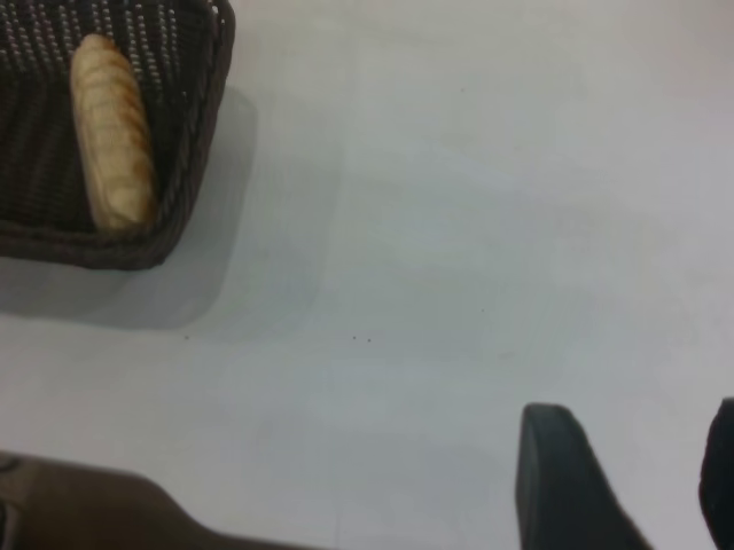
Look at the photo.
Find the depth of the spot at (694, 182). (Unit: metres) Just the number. 0.510
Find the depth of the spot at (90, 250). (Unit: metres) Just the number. 0.357
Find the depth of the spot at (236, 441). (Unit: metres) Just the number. 0.412
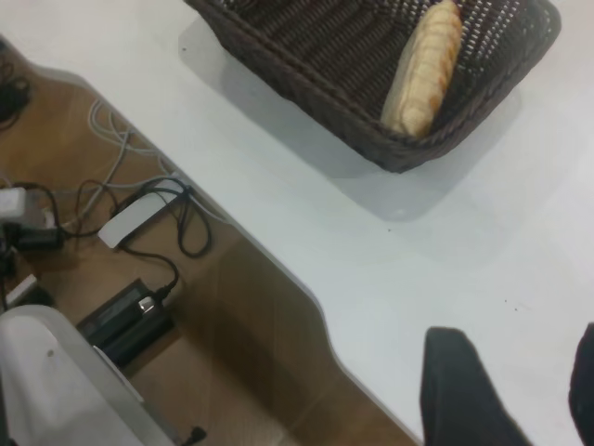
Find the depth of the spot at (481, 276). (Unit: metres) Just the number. 0.450
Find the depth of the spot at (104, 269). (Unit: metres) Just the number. 1.394
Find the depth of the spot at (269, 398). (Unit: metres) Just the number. 1.249
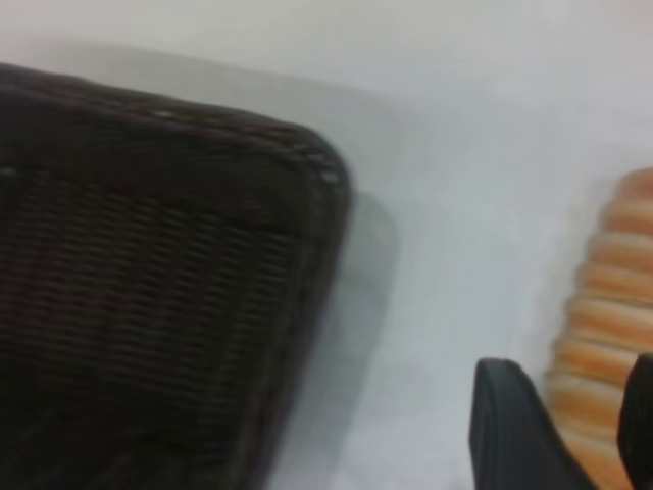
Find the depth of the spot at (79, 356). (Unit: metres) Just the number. 0.353
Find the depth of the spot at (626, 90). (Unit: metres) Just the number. 0.330
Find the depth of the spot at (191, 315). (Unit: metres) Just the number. 0.343
